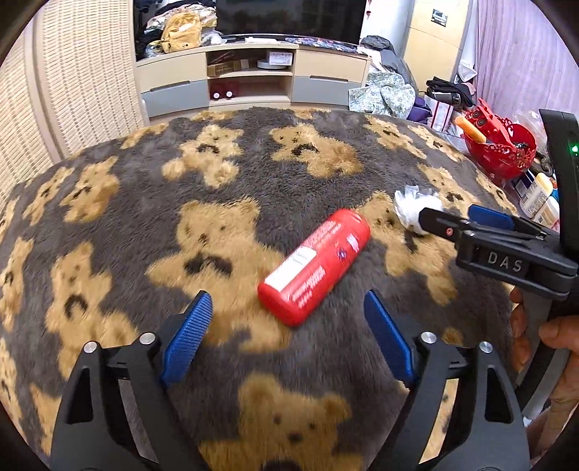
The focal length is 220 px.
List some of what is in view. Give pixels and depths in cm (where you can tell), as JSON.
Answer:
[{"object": "red basket", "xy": [501, 149]}, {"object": "grey teddy-bear blanket", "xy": [144, 217], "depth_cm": 17.2}, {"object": "red bottle", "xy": [313, 267], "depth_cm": 12.9}, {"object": "bag", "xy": [413, 204], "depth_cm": 16.6}]

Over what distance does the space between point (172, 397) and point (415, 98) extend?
5.672 ft

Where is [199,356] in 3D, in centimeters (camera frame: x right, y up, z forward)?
(-5.5, -7.5, 11.2)

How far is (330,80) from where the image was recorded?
113.1cm

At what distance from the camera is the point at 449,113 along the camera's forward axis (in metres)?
1.137

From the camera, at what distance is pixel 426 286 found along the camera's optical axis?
0.505ft

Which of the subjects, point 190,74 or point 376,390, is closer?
point 376,390

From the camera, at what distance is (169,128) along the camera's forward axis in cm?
28.0

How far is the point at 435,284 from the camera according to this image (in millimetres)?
155

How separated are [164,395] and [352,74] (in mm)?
1561

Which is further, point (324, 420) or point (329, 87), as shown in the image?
point (329, 87)

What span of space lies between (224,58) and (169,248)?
1373 millimetres

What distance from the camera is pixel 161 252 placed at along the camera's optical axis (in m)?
0.153

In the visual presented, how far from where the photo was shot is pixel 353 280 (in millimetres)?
155

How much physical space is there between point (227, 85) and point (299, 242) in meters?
1.385

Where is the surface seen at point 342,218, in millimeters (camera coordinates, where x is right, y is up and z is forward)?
(37, 10, 157)

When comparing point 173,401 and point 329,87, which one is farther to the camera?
point 329,87

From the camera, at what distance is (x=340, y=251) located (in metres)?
0.141
